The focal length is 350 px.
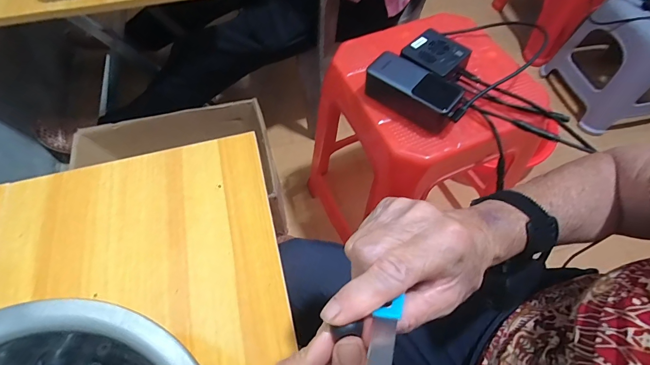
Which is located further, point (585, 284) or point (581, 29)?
point (581, 29)

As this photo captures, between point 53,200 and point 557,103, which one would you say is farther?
point 557,103

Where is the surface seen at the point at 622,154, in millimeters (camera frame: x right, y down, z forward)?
(278, -27, 331)

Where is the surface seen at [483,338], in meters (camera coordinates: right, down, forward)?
(0.180, 0.177, 0.403)

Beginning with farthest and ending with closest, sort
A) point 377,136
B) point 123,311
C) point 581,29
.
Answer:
point 581,29
point 377,136
point 123,311

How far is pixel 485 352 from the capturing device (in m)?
0.377

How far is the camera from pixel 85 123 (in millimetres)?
996

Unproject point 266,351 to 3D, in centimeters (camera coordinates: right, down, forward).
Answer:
(-5.4, 15.7, 33.0)

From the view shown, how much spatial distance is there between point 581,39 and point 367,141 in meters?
0.912

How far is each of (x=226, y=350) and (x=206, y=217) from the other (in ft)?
0.478

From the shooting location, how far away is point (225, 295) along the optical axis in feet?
1.169

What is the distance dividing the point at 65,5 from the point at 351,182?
0.697m

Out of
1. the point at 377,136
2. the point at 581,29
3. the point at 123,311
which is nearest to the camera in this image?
the point at 123,311

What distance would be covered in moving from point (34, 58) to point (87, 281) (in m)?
1.026

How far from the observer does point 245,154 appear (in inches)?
17.36

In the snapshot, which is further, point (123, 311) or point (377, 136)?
point (377, 136)

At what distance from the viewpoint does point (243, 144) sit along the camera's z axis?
1.472 feet

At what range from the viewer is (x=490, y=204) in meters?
0.312

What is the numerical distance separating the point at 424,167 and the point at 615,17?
2.828 ft

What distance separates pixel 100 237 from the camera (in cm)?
39.0

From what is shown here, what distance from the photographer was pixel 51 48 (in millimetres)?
1078

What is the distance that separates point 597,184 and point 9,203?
61.6 cm

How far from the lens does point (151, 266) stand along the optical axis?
1.226 feet
